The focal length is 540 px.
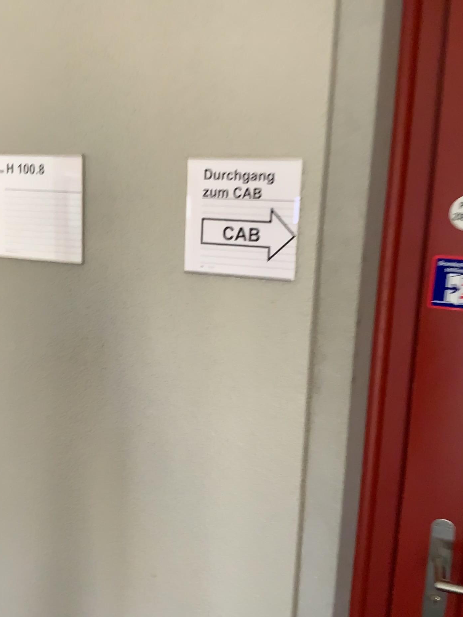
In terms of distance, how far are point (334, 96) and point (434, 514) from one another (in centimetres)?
76

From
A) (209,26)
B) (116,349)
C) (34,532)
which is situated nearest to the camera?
(209,26)

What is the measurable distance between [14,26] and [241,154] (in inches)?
21.3

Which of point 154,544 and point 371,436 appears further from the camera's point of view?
point 154,544

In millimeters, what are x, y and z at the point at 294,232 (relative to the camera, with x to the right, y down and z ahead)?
(109, -133, 932)

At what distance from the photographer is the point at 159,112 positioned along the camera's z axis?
0.98m

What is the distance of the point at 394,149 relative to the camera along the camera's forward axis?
3.10ft

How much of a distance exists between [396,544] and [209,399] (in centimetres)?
45

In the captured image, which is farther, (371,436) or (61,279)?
(61,279)

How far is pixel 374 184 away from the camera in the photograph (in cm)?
86

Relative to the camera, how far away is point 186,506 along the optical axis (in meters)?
1.08

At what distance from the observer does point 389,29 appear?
85 cm

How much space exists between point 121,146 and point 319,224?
0.41 meters

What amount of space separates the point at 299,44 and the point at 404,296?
47 cm

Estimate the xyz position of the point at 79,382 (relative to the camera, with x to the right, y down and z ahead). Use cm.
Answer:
(-32, 15, 112)

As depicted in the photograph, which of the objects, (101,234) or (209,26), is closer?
(209,26)

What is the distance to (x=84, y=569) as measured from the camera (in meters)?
1.18

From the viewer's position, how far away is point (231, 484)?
3.42ft

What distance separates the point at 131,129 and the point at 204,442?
2.02 ft

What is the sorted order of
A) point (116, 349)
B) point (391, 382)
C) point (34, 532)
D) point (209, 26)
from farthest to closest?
1. point (34, 532)
2. point (116, 349)
3. point (391, 382)
4. point (209, 26)

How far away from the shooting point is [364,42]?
2.72 ft

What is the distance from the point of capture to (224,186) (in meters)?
0.97

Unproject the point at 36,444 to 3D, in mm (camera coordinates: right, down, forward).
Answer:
(-424, 296, 1171)
